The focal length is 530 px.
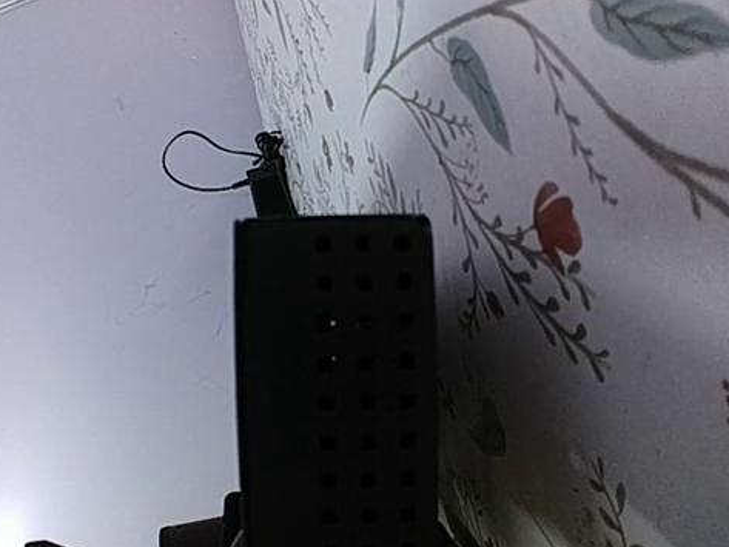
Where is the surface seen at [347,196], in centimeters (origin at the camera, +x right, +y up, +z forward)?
(-0.7, 3.1, 21.4)

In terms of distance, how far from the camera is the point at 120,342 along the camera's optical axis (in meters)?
0.670

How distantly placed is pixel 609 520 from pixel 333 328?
0.053m

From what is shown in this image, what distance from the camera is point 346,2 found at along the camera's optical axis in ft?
0.439

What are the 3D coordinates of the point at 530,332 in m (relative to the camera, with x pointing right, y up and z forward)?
(0.028, -0.010, 0.085)

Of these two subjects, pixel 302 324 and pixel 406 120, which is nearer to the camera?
pixel 302 324

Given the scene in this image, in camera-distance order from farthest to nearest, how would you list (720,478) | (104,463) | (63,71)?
(104,463) > (63,71) > (720,478)

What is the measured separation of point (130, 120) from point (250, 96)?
0.159 m

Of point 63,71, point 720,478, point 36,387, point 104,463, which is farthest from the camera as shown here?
point 104,463

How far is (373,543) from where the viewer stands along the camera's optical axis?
0.070m

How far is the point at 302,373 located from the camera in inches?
2.79

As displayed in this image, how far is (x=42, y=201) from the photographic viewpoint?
0.599 metres

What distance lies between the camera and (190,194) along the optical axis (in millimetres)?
650

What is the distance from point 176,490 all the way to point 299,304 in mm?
802

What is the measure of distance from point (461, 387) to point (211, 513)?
2.553 ft

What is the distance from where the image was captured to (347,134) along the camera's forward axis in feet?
0.597

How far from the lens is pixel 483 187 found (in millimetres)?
89

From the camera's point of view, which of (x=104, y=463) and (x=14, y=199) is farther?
(x=104, y=463)

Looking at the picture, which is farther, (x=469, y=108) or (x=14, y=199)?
(x=14, y=199)

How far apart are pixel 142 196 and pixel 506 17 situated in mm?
650

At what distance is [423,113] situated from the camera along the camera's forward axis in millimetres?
106

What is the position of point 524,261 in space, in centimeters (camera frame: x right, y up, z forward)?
(2.6, 0.2, 8.1)

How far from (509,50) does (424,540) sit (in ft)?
0.233
